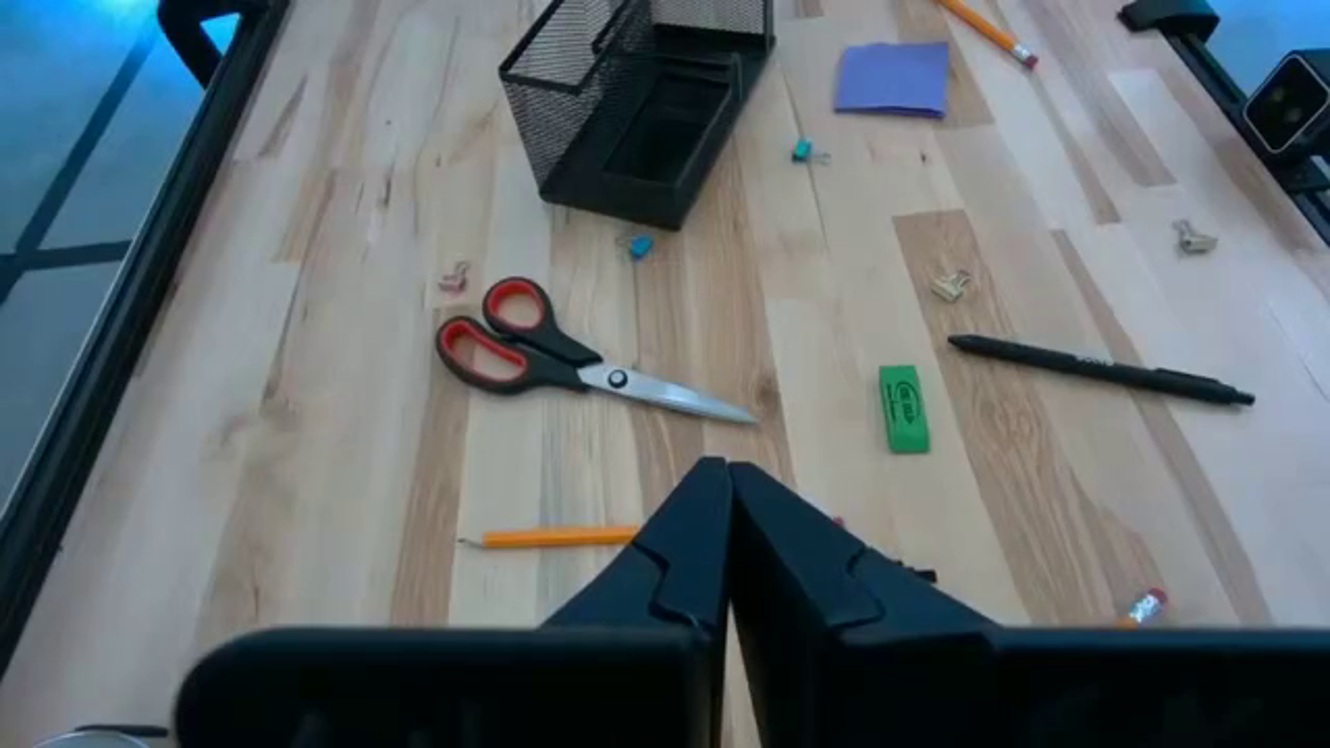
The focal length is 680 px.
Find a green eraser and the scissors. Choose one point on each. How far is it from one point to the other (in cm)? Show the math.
Green eraser: pixel (898, 377), depth ≈ 36.0 cm
Scissors: pixel (555, 362), depth ≈ 38.8 cm
Difference across the image ≈ 18.8 cm
Depth difference = 38.8 - 36.0 = 2.8 cm
Distance = sqrt(difference across the image^2 + depth difference^2) = sqrt(18.8^2 + 2.8^2) = 19.0 cm
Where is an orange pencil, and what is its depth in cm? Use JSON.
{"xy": [1004, 40], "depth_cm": 49.6}
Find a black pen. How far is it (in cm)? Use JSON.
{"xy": [1160, 381], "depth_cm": 34.2}
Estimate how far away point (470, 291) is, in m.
0.430
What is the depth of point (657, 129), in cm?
48.5
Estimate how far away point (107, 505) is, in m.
0.375
